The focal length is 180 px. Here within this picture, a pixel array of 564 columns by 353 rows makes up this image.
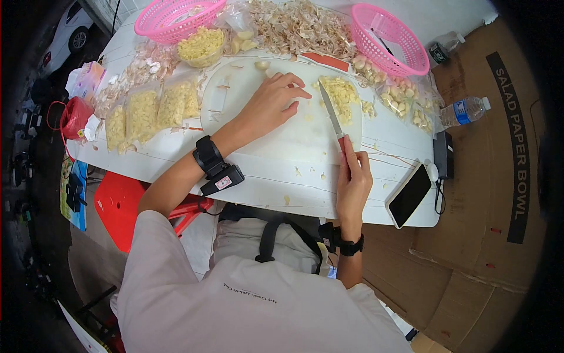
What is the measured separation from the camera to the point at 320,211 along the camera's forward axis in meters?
0.324

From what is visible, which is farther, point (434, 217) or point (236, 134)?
point (434, 217)

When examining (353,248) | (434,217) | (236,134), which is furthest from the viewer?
(434,217)

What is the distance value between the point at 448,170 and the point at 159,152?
687 mm

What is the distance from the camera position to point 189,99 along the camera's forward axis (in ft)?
0.944

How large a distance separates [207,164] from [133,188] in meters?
0.468

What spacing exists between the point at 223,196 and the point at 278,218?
0.195 metres

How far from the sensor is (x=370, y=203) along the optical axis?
336 millimetres

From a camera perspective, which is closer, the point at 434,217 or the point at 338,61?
the point at 338,61

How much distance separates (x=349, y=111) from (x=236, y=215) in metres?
0.348

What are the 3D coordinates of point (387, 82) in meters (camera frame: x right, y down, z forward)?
(0.268, -0.228, 0.334)

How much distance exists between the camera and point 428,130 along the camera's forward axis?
35.2 centimetres

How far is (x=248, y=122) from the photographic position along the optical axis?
25.4 cm

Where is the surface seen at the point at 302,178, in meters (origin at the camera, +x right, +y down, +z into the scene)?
(0.046, 0.003, 0.322)

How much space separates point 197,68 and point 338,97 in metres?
0.301

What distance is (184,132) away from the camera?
0.303m

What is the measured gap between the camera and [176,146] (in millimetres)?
299

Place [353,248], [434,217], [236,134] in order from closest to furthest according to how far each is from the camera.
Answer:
[236,134] → [353,248] → [434,217]

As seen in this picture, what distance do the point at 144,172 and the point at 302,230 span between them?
1.302 feet

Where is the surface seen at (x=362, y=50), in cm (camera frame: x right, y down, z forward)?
(20.8, -30.8, 32.2)

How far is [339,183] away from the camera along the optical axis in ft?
0.995

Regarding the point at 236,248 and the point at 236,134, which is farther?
the point at 236,248

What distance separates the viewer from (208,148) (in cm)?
24.0
